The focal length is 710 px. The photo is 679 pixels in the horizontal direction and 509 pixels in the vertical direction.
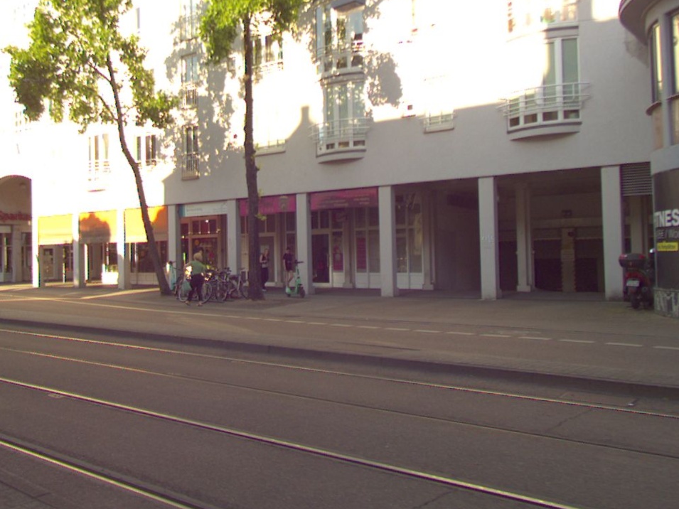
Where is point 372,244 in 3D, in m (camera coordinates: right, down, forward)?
(1.17, -0.38, 26.69)

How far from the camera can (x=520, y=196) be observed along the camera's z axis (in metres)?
27.3

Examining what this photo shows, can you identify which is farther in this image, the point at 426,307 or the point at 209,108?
the point at 209,108

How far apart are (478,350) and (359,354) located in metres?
2.00

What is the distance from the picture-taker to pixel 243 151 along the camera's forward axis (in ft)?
71.0

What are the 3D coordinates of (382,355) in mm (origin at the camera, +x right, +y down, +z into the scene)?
(577, 1410, 10453)

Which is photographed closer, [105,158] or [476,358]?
[476,358]

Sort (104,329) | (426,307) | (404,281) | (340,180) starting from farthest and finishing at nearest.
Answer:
(404,281)
(340,180)
(426,307)
(104,329)

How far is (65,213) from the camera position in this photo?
32322mm

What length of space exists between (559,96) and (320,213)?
840cm

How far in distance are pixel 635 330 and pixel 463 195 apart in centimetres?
1212

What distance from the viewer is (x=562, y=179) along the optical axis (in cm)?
2296

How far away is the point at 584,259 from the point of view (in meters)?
31.3

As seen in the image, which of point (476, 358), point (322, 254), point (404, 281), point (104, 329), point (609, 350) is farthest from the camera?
point (322, 254)

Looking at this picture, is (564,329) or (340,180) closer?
(564,329)

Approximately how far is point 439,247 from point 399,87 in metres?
6.00

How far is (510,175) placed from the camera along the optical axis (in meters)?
20.8

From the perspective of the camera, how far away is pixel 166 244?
28.6 meters

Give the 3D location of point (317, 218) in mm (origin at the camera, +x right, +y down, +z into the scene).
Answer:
(-908, -1368, 28071)

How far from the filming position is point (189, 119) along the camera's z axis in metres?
27.7

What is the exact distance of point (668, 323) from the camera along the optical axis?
597 inches

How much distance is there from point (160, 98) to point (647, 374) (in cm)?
2015

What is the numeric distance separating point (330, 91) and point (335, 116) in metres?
0.91
